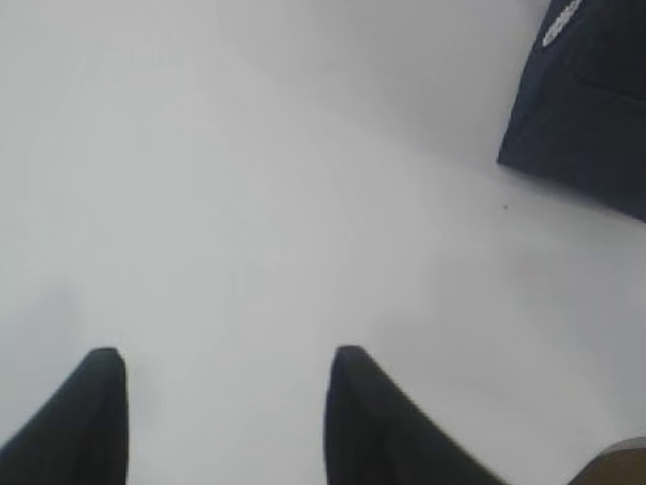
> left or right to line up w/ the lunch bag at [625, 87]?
right
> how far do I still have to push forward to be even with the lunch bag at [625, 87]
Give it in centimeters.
~27 centimeters
